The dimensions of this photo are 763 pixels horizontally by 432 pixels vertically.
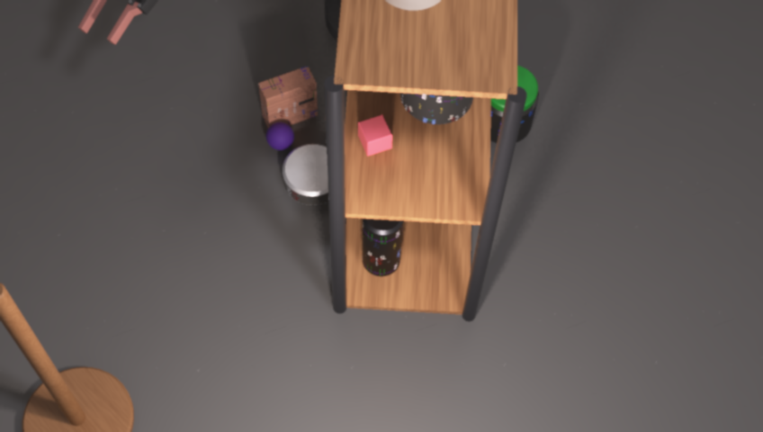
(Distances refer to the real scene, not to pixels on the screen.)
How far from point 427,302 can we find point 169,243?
0.368 metres

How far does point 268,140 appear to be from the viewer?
169.9 centimetres

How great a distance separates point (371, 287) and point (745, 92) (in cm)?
65.1

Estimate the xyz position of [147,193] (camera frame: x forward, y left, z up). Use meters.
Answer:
(1.685, 0.332, 0.033)

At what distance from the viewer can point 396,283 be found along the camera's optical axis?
1.618 meters

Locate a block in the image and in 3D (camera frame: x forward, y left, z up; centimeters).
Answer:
(374, 135), at (138.1, 0.8, 9.4)

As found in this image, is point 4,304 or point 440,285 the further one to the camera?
point 440,285

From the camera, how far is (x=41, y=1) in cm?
183.7

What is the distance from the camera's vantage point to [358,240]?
1647 mm

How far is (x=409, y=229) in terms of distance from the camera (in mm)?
1657

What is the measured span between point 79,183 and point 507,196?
1.996 feet

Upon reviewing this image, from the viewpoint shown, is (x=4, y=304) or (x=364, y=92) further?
(x=364, y=92)

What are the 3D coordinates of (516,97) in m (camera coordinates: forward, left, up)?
(1.130, -0.128, 0.112)

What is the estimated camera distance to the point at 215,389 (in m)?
1.552

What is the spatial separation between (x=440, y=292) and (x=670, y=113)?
459 millimetres

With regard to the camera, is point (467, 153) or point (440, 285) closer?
point (467, 153)

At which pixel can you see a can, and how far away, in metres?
[307,175], 1.664 metres

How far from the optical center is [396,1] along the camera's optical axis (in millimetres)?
1169

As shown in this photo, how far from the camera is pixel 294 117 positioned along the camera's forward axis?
1728mm
